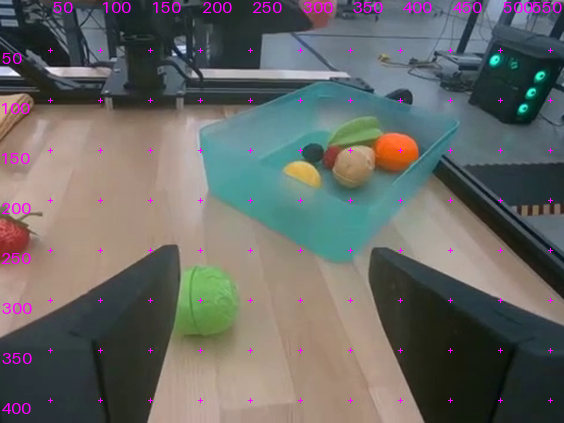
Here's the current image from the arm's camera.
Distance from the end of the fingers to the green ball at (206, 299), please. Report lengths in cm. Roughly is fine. About 15 cm straight-line.
